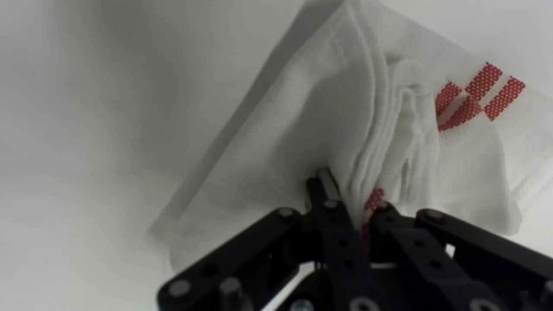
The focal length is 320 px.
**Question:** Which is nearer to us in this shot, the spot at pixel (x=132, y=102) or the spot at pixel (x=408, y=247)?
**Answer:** spot at pixel (x=408, y=247)

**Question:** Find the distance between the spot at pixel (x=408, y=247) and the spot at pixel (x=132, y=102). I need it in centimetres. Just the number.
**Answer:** 12.5

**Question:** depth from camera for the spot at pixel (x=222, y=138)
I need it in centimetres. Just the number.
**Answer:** 16.1

